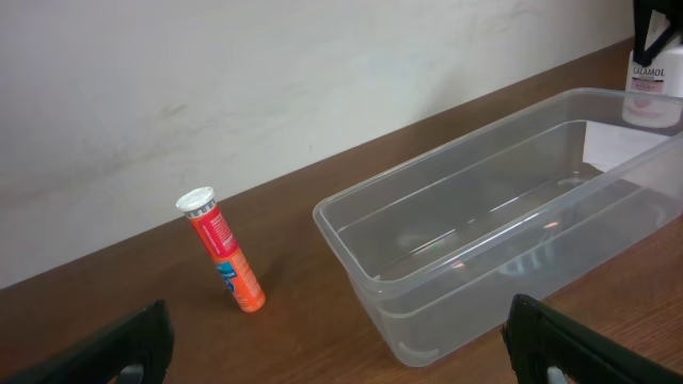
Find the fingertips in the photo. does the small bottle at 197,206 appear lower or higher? The small bottle at 197,206 is higher in the photo.
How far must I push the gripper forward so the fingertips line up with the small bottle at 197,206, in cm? About 18.5 centimetres.
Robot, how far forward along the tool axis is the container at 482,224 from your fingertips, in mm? About 249 millimetres.
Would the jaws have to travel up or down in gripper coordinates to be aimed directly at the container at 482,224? In the gripper's frame, pointing straight at the container at 482,224 requires the gripper to move down.
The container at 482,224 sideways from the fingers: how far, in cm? Roughly 15.1 centimetres right for the container at 482,224.
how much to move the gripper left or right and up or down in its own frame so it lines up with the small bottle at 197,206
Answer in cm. It's 12.1 centimetres left and 6.6 centimetres down in the gripper's frame.
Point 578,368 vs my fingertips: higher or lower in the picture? Point 578,368 is lower in the picture.
